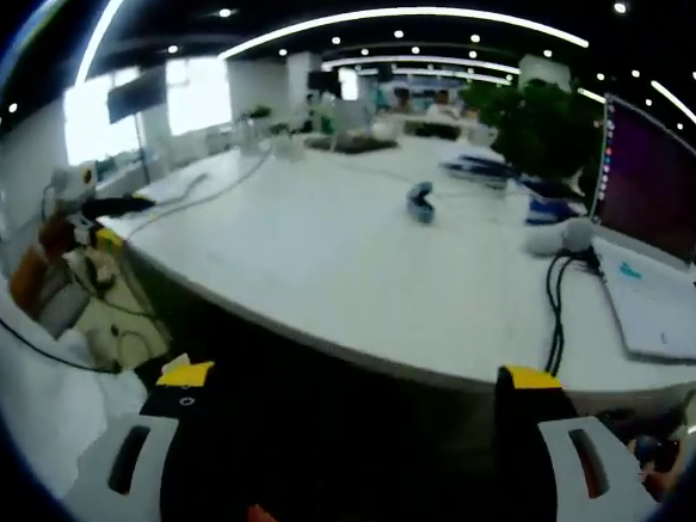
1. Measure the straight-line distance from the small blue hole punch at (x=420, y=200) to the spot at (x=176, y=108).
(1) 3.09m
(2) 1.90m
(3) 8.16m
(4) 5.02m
4
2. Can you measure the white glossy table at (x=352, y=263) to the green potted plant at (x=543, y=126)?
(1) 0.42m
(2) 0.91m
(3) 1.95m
1
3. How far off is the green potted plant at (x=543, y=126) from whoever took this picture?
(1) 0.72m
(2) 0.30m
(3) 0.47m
2
